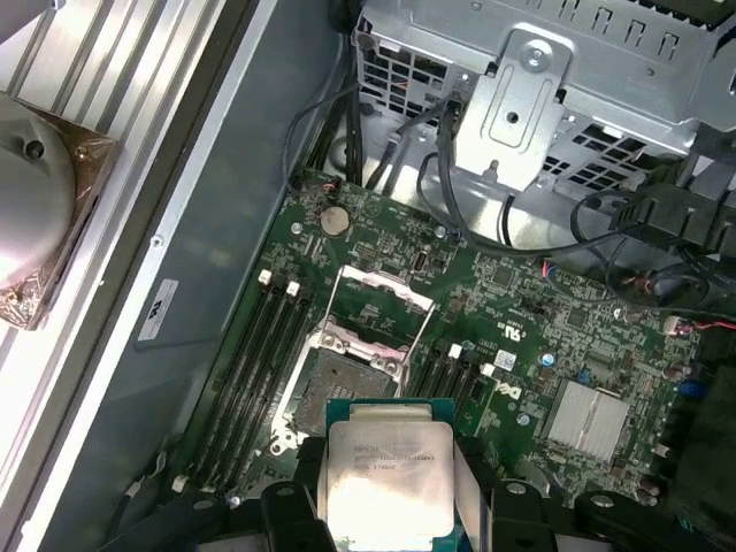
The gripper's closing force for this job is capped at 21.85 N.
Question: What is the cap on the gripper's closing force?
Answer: The closing force is capped at 21.85 N.

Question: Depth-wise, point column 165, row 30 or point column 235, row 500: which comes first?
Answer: point column 235, row 500

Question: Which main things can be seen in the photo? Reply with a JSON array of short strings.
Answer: ["processor", "gripper", "circuit board", "processor socket", "memory slots", "coin cell battery", "heatsink", "cables", "metal case"]

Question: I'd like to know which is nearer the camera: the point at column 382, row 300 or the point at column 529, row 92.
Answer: the point at column 529, row 92

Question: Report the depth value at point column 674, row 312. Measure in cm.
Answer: 31.7cm

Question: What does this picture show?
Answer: A gripper holds a processor above a green circuit board with an open socket, inside a metal computer case.

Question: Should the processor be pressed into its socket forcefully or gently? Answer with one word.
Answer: Gently

